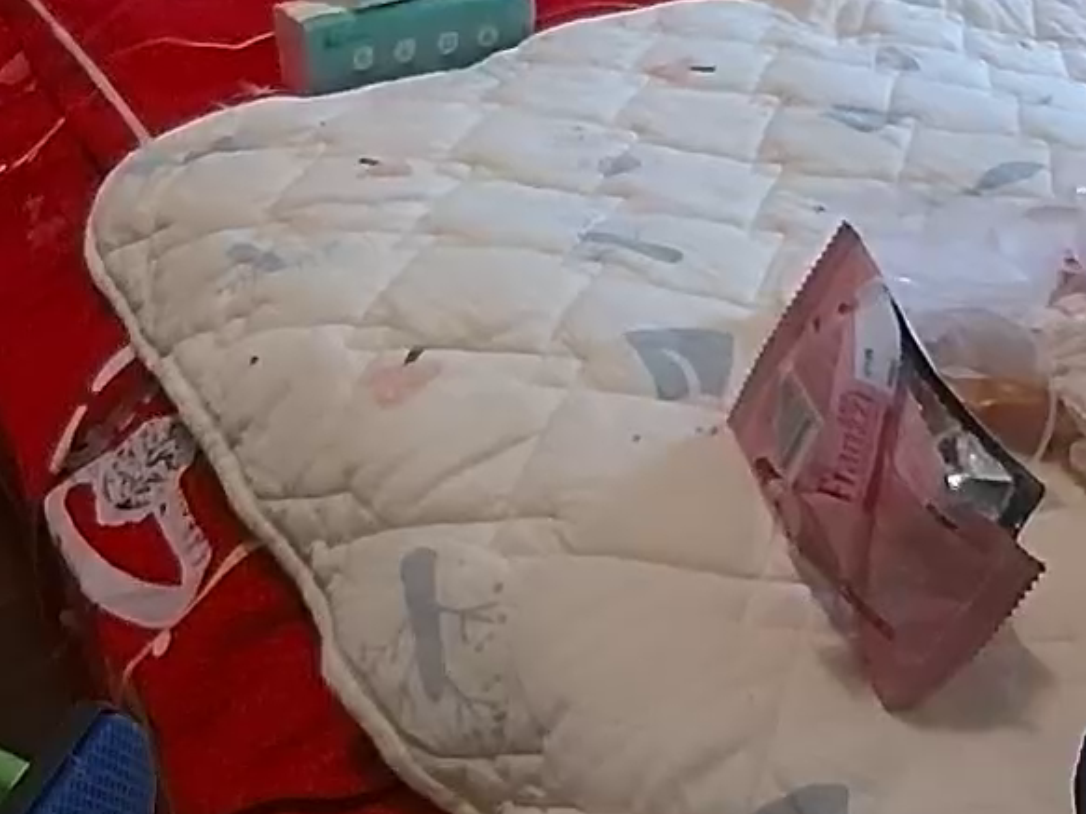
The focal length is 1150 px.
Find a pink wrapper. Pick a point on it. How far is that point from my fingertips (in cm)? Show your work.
Where the fingertips would meet: at (614, 691), depth ≈ 13.1 cm
Pink wrapper: at (891, 494), depth ≈ 27.8 cm
Ahead = object depth − fingertip depth = 27.8 − 13.1 = 14.7 cm
Right of the fingertips ≈ 6.8 cm
Down from the fingertips ≈ -0.9 cm
Distance = √(ahead² + right² + down²) = √(14.7² + 6.8² + (-0.9)²) = 16.2 cm
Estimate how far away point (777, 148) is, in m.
0.590
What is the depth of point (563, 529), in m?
0.338
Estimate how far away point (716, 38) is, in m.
0.716
